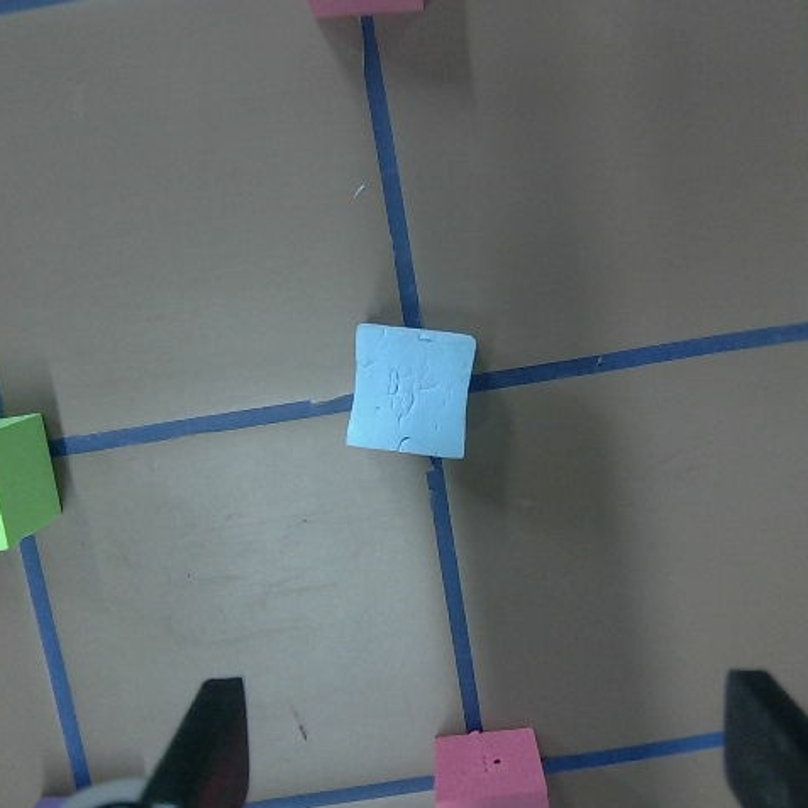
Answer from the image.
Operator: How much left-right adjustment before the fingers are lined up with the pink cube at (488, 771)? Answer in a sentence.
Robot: The sideways correction needed to align the end effector with the pink cube at (488, 771) is 24 mm right.
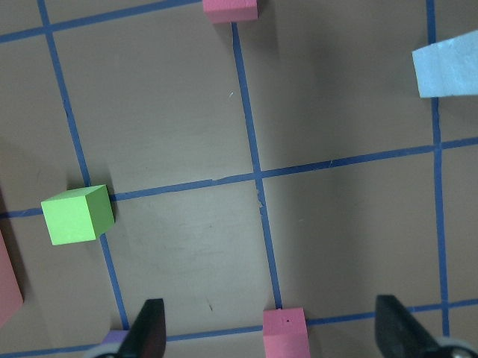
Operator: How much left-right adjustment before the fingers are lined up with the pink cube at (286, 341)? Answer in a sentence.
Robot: The sideways correction needed to align the end effector with the pink cube at (286, 341) is 47 mm right.
